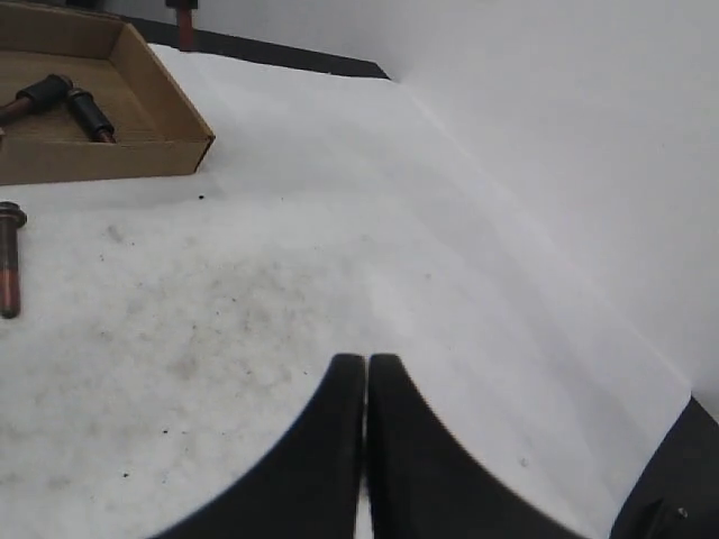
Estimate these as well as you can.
When you look at this photo, can you tell me which of the two, pixel x=360, y=440 or pixel x=564, y=394, is positioned farther away from the camera that took it?
[A] pixel x=360, y=440
[B] pixel x=564, y=394
Answer: [B]
Pixel x=137, y=168 vs pixel x=381, y=473: is the first one nearer the camera?
[A] No
[B] Yes
Answer: [A]
Depth-wise, which is further back, pixel x=32, y=143 or pixel x=353, y=162?
[A] pixel x=353, y=162
[B] pixel x=32, y=143
Answer: [A]
i need the depth for pixel x=320, y=209
[A] 20.3 inches
[B] 44.5 inches
Answer: [A]
distance pixel x=360, y=440 and pixel x=137, y=168
[A] 26.4 inches
[B] 14.5 inches
[C] 4.3 inches
[D] 7.9 inches
Answer: [B]
Estimate, in the real 3D scene, the distance from pixel x=381, y=473 to pixel x=353, y=162.
[A] 30.6 inches
[B] 43.5 inches
[C] 21.6 inches
[D] 15.2 inches
Answer: [C]
